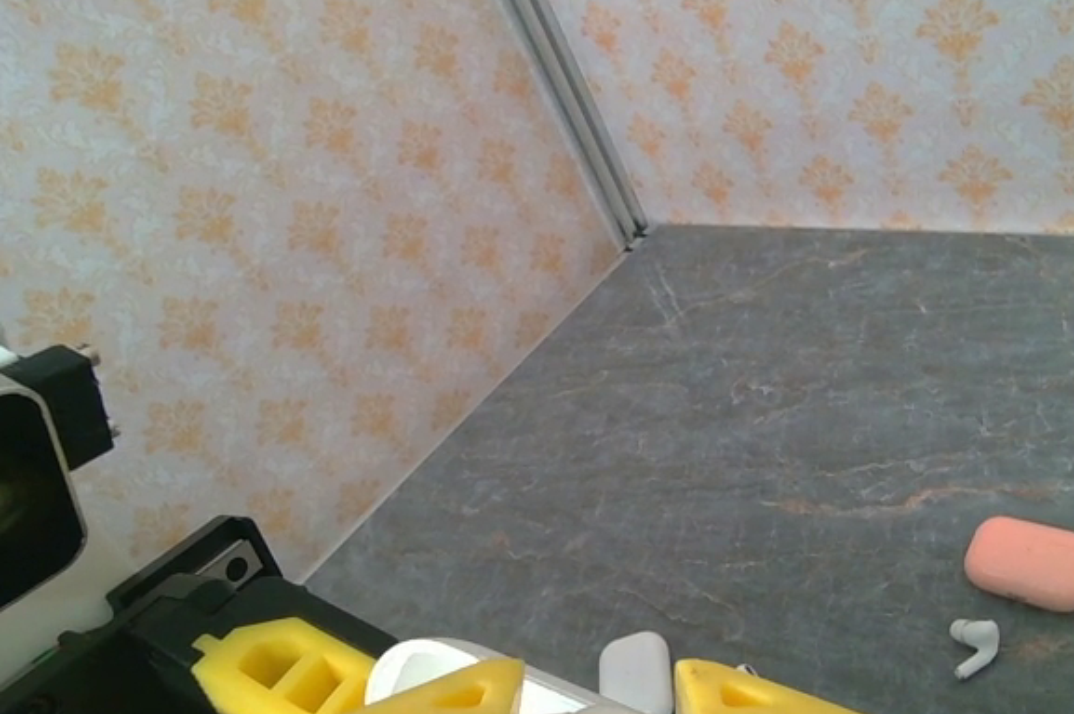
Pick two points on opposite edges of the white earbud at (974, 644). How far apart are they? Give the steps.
Actual span ≈ 2.5 cm
Edge pixels: (974, 621), (974, 674)
Apparent span = 674 - 621 = 53 px
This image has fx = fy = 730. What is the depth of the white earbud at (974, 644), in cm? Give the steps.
Depth = focal length · actual span / apparent span = 730 · 2.5 / 53 = 34.4 cm
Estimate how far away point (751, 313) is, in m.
0.665
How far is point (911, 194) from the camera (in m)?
0.656
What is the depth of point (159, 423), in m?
0.641
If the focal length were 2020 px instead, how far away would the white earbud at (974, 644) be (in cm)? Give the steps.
Depth = focal length · actual span / apparent span = 2020 · 2.5 / 53 = 95.3 cm
